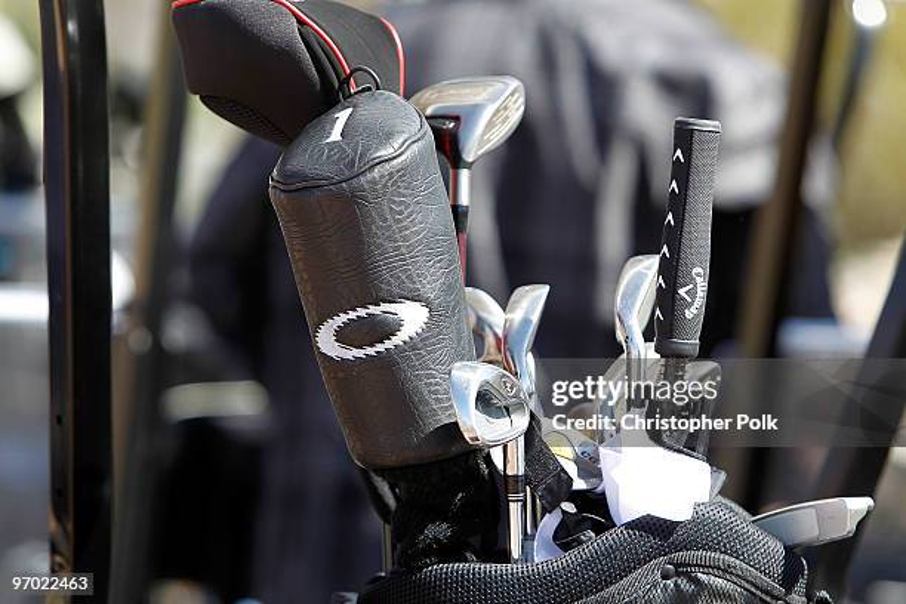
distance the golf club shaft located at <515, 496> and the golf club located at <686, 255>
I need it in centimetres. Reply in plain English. ~22 cm
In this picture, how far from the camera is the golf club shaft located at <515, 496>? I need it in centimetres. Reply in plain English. I'd estimate 150 cm.
